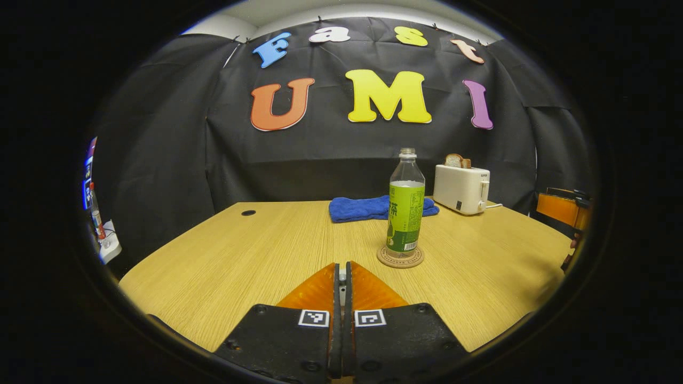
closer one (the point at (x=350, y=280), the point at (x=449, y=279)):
the point at (x=350, y=280)
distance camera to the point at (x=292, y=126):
64 cm
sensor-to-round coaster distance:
24 cm
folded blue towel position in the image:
(x=373, y=208)
